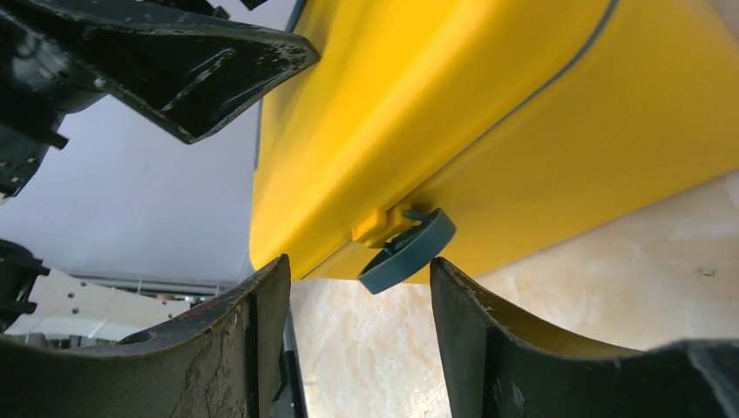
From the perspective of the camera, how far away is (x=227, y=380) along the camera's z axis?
8.0 centimetres

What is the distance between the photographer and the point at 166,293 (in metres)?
0.87

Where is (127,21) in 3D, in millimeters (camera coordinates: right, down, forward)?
(-93, -73, 142)

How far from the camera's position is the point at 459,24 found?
8.2 centimetres

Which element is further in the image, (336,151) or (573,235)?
(573,235)

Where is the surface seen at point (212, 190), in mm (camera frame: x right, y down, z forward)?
(-327, -44, 780)

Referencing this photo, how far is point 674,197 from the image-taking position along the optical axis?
0.17 metres

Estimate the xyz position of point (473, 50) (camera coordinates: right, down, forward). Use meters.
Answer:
(0.023, -0.036, 0.083)

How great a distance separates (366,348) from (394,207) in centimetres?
28.3

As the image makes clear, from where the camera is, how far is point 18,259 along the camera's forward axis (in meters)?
0.41

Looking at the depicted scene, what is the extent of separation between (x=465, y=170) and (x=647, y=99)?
0.05 metres

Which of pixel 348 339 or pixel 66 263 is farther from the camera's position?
pixel 66 263

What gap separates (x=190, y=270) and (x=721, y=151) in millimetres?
975

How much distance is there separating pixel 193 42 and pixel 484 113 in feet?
0.42

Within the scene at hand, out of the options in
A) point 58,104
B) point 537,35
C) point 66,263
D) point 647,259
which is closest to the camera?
point 537,35

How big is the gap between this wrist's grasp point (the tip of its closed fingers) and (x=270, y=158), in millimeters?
94

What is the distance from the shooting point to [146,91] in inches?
6.61

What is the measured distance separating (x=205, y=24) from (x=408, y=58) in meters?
0.10

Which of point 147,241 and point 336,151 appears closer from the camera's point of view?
point 336,151

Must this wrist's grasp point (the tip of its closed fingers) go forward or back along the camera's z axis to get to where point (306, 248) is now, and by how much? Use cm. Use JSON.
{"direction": "forward", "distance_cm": 2.1}

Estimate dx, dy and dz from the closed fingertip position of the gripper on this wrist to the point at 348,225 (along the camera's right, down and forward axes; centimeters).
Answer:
(-0.5, -1.5, 0.1)

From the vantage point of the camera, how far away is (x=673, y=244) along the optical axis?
6.66 inches

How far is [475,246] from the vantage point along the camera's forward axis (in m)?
0.20

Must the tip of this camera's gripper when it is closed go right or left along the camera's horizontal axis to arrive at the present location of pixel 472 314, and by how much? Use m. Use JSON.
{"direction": "right", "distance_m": 0.029}

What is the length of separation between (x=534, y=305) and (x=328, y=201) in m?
0.16

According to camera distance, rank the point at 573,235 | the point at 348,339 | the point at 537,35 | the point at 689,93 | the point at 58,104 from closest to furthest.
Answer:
the point at 537,35 < the point at 689,93 < the point at 573,235 < the point at 58,104 < the point at 348,339

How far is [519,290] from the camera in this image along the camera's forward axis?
0.24 meters
